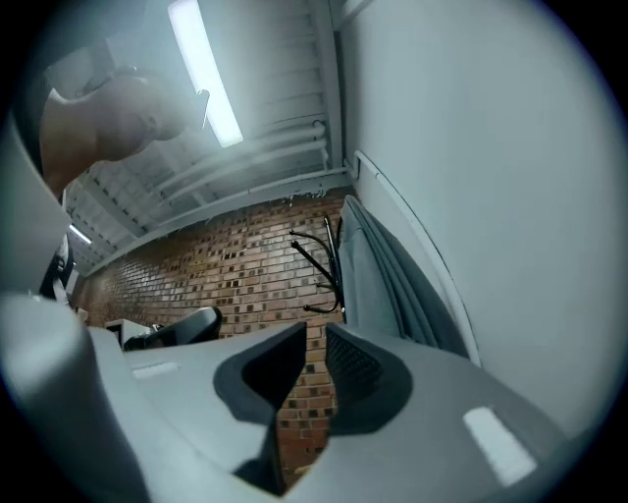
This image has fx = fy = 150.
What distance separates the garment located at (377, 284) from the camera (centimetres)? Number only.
27.0
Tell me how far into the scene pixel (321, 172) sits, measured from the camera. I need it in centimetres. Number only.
122.9
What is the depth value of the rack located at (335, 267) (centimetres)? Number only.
50.3
